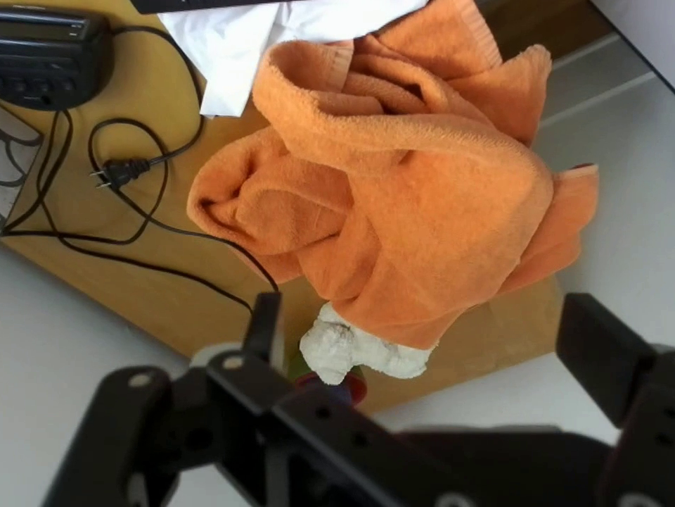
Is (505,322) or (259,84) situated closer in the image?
(259,84)

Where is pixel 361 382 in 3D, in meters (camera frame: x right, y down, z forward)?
(0.038, 0.202, 0.814)

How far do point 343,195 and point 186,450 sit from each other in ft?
1.204

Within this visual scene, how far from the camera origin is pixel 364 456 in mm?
80

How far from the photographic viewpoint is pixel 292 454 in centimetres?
9.3

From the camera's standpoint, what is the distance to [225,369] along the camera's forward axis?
4.38 inches

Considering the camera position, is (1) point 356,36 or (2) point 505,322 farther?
(2) point 505,322

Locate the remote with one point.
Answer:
(213, 4)

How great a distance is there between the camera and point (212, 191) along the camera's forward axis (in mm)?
452

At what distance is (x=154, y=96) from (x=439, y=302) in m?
0.305

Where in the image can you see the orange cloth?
[430,205]

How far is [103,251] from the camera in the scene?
1.791ft

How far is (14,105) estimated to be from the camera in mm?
408

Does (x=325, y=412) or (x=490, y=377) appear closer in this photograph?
(x=325, y=412)

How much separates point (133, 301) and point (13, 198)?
10.29 inches

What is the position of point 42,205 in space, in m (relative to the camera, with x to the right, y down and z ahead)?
(-0.281, -0.046, 0.482)

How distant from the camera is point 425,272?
18.13 inches

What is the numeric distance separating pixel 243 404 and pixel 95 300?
61.4 cm

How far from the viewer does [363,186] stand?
435 mm
